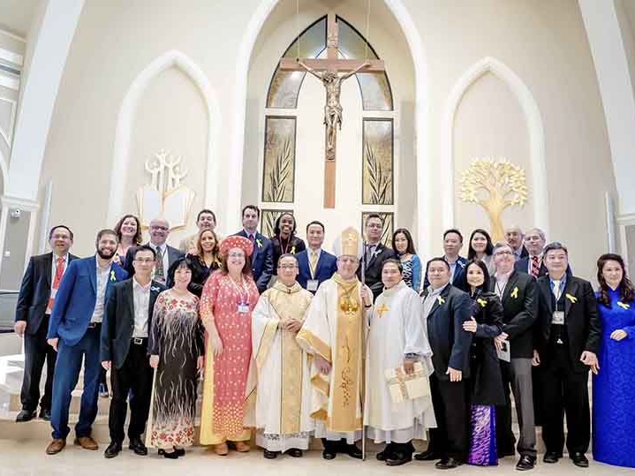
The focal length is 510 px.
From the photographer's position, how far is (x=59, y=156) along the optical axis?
305 inches

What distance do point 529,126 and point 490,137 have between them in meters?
0.62

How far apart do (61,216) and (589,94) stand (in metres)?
8.31

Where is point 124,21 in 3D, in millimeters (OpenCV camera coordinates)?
(-3058, -3422, 8161)

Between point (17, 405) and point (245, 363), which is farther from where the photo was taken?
point (17, 405)

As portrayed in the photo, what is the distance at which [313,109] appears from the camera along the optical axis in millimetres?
8963

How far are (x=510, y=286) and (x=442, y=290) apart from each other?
0.44m

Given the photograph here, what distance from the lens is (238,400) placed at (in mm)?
3375

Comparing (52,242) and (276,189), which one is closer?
(52,242)

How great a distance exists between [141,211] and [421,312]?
18.2 ft

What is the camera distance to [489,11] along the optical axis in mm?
8352

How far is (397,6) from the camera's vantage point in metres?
8.37

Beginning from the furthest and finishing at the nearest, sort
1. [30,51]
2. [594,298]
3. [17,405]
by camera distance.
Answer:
[30,51]
[17,405]
[594,298]

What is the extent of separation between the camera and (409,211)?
8.54 m

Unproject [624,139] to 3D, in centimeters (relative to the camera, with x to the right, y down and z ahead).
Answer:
(473, -151, 783)

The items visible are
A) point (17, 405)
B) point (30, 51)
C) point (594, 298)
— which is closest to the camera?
point (594, 298)

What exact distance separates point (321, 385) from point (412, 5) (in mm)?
7126

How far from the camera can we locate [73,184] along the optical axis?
25.3 feet

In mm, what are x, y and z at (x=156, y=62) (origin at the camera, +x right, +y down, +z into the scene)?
(-2526, -2763, 8106)

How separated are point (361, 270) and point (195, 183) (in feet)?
15.5

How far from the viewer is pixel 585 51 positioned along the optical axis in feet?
26.5

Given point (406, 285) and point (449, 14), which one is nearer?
point (406, 285)

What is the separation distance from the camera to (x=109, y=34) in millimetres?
8109
